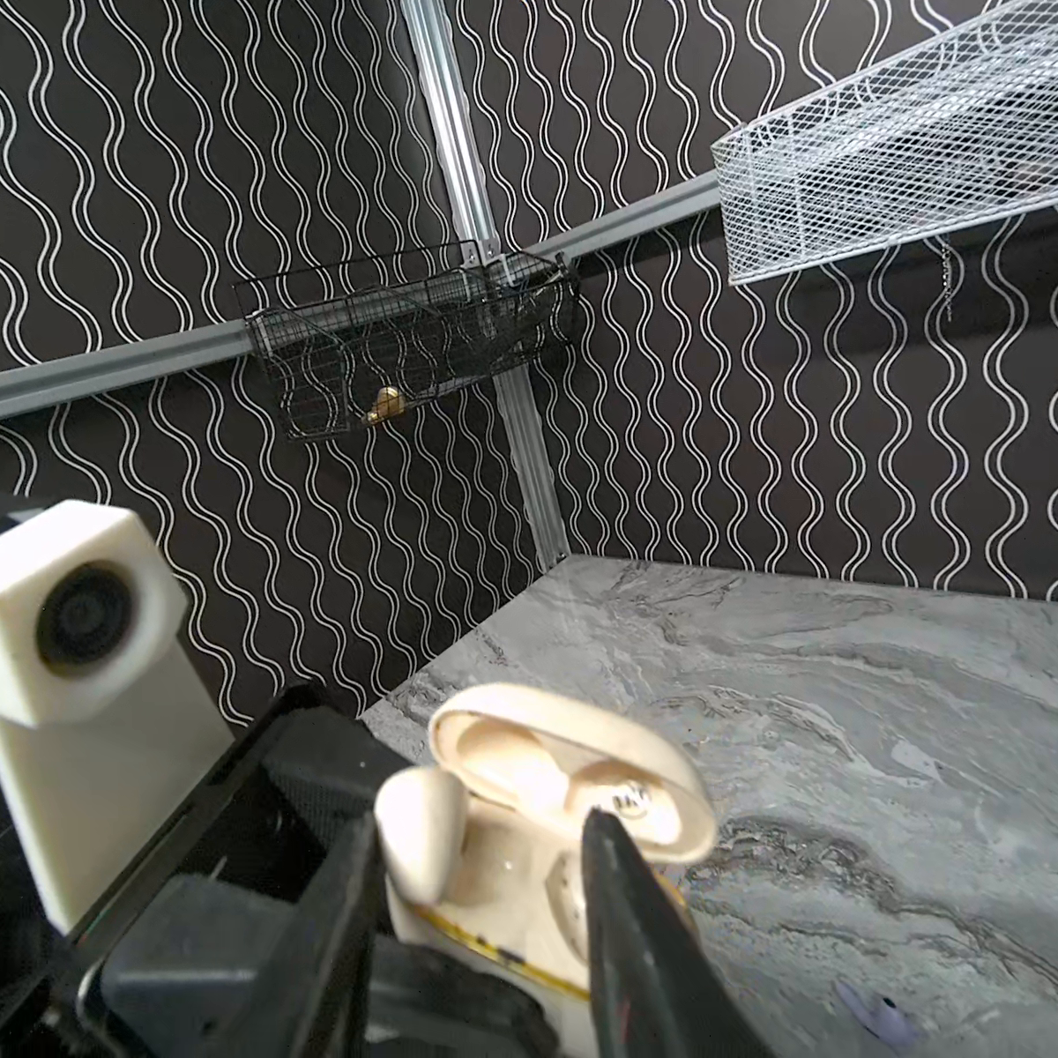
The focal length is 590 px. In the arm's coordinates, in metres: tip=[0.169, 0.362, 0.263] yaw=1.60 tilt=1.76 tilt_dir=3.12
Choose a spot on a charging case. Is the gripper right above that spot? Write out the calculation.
Charging case: pixel (545, 758)
Going straight down, the gripper lands at: (476, 851)
Offset right in the image ≈ 0.013 m
Offset up in the image ≈ 0.018 m
Image right, in the arm's axes = (cos(yaw), sin(yaw)) = (cos(1.60), sin(1.60)) = (-0.029, 1.000)
Image up, in the arm's axes = (-sin(yaw), cos(yaw)) = (-1.000, -0.029)
Move = offset right × image right + offset up × image up = 0.013 × (-0.029, 1.000) + 0.018 × (-1.000, -0.029) = (-0.018, 0.012) m
New position = tip + move = (0.169, 0.362) + (-0.018, 0.012) = (0.151, 0.374) m
Length of the move = √((-0.018)² + 0.012²) = 0.022 m
Lined up (within 0.02 m)? 0.022 ≥ 0.02, so no
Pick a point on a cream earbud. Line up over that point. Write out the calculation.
Cream earbud: pixel (421, 795)
Going straight down, the gripper lands at: (476, 851)
Offset right in the image ≈ -0.007 m
Offset up in the image ≈ 0.002 m
Image right, in the arm's axes = (cos(yaw), sin(yaw)) = (cos(1.60), sin(1.60)) = (-0.029, 1.000)
Image up, in the arm's axes = (-sin(yaw), cos(yaw)) = (-1.000, -0.029)
Move = offset right × image right + offset up × image up = -0.007 × (-0.029, 1.000) + 0.002 × (-1.000, -0.029) = (-0.002, -0.007) m
New position = tip + move = (0.169, 0.362) + (-0.002, -0.007) = (0.167, 0.355) m
Length of the move = √((-0.002)² + (-0.007)²) = 0.007 m
Lined up before the move (within 0.02 m)? 0.007 < 0.02, so yes
